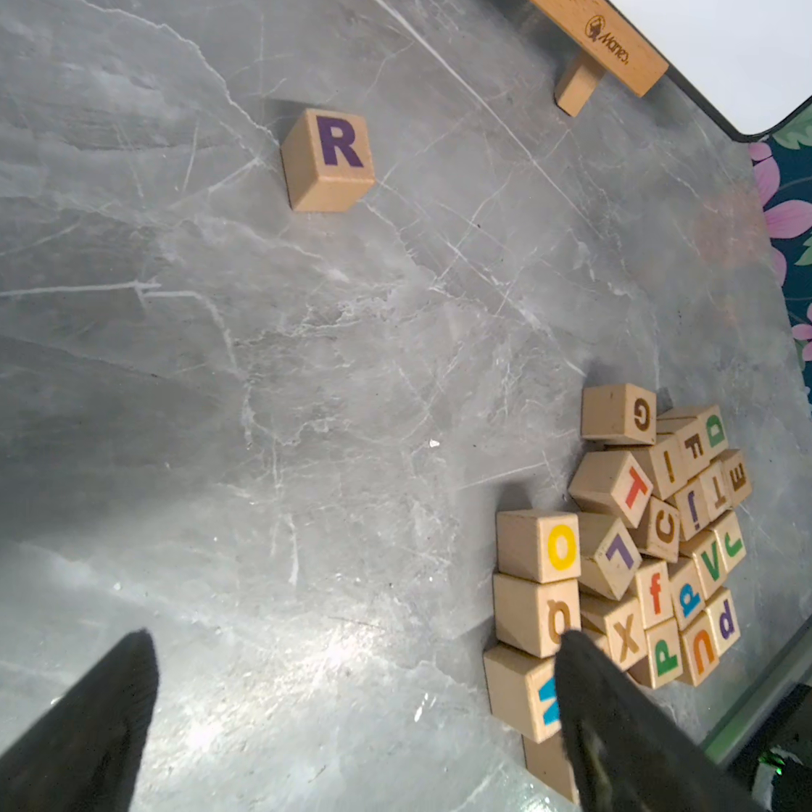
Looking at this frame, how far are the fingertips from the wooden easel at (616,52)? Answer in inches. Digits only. 13.0
